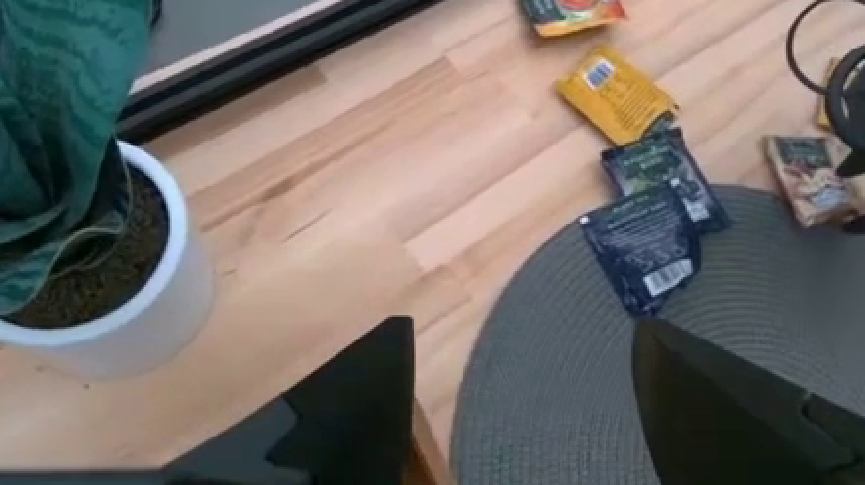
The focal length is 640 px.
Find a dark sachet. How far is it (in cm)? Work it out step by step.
Location: (642, 230)
Edge pixels: (621, 197), (671, 290)
Size in the image = √((671 - 621)² + (290 - 197)²) = 106 px
Physical size ≈ 6.5 cm
Distance from the camera = focal length × physical size / size in the image = 640 × 6.5 / 106 = 39.2 cm
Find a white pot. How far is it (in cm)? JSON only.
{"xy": [103, 349], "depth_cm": 27.0}
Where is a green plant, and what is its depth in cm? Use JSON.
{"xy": [34, 74], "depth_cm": 20.3}
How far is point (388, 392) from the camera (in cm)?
8.4
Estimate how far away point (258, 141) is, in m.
0.382
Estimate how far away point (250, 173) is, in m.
0.373
